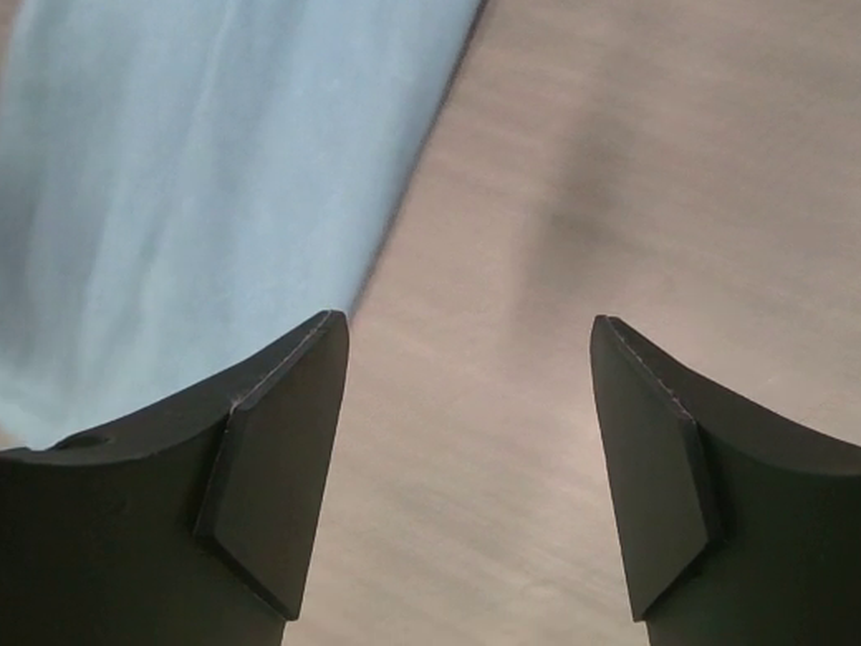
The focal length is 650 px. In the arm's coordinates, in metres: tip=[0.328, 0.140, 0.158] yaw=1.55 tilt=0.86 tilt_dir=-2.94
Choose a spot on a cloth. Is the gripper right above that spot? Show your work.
Cloth: at (240, 25)
Where the gripper would land: (549, 276)
Offset right in the picture ~ -0.151 m
Offset up in the picture ~ 0.118 m
Picture right, in the arm's axes = (cos(yaw), sin(yaw)) = (cos(1.55), sin(1.55)) = (0.021, 1.000)
Picture up, in the arm's axes = (-sin(yaw), cos(yaw)) = (-1.000, 0.021)
Move = offset right * picture right + offset up * picture up = -0.151 * (0.021, 1.000) + 0.118 * (-1.000, 0.021) = (-0.121, -0.149) m
New position = tip + move = (0.328, 0.140) + (-0.121, -0.149) = (0.207, -0.009) m
Distance to move = sqrt((-0.121)**2 + (-0.149)**2) = 0.192 m
Lined up (within 0.02 m)? 0.192 >= 0.02, so no
